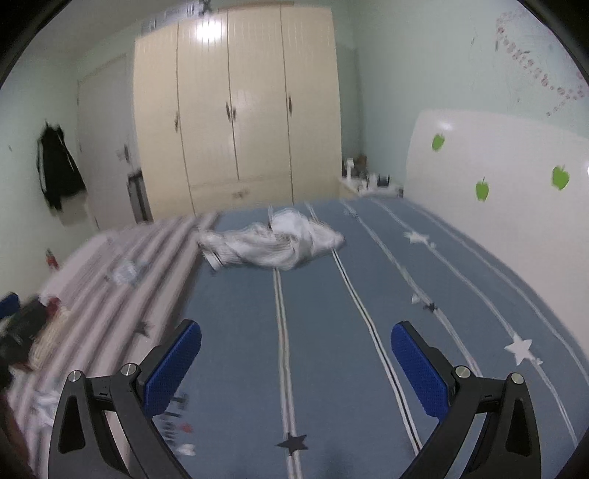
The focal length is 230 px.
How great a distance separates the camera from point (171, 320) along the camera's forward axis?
47.0 cm

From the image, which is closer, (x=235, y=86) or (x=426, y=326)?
(x=426, y=326)

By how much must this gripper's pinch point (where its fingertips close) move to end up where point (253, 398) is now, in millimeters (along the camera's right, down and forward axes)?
(-73, 199, 191)

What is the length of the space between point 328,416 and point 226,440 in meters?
0.162

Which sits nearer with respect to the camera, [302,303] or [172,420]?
[172,420]

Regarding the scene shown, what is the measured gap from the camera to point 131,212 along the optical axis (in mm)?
2058

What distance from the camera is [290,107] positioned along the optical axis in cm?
140.5

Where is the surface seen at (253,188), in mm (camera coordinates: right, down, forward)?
(-330, -517, 1660)

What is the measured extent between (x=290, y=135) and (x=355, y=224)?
1024mm

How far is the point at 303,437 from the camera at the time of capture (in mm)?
257

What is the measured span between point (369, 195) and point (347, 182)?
1.099ft

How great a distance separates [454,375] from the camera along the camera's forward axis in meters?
0.062

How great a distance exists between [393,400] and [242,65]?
6.322 ft

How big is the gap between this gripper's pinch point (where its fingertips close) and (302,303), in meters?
0.398

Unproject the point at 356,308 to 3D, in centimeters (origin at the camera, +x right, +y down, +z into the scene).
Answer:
(13.6, 11.9, 49.4)

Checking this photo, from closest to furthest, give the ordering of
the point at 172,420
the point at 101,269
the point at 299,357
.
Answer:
the point at 172,420
the point at 299,357
the point at 101,269

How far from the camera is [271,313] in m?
0.497

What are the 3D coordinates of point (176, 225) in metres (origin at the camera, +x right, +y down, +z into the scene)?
(-0.587, -0.150, 0.995)

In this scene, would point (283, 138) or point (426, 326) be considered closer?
point (426, 326)

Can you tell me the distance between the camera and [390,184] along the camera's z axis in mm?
1318

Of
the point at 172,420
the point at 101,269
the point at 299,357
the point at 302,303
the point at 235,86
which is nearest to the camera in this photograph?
the point at 172,420

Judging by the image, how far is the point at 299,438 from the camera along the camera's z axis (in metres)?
0.257

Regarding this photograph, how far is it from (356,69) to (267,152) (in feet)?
4.604

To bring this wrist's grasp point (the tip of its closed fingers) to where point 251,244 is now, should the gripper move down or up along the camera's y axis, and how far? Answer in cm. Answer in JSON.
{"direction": "up", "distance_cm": 7.2}

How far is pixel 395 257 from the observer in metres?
0.668

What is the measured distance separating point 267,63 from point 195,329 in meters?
1.821

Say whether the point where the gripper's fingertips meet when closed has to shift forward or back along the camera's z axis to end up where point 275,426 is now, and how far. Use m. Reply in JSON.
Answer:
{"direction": "forward", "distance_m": 0.148}
